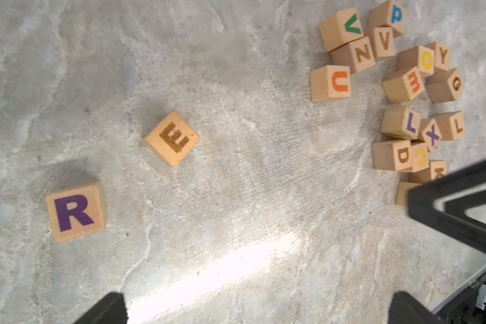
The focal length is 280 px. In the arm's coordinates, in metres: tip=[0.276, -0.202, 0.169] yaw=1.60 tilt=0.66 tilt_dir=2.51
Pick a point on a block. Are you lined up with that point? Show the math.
Block: at (173, 138)
Going straight down, the gripper lands at: (180, 216)
Offset right in the picture ≈ -0.011 m
Offset up in the picture ≈ 0.061 m
Picture right, in the arm's axes = (cos(yaw), sin(yaw)) = (cos(1.60), sin(1.60)) = (-0.029, 1.000)
Picture up, in the arm's axes = (-sin(yaw), cos(yaw)) = (-1.000, -0.029)
Move = offset right × picture right + offset up × picture up = -0.011 × (-0.029, 1.000) + 0.061 × (-1.000, -0.029) = (-0.061, -0.013) m
New position = tip + move = (0.276, -0.202) + (-0.061, -0.013) = (0.215, -0.215) m
Length of the move = √((-0.061)² + (-0.013)²) = 0.062 m
Lined up (within 0.02 m)? 0.062 ≥ 0.02, so no
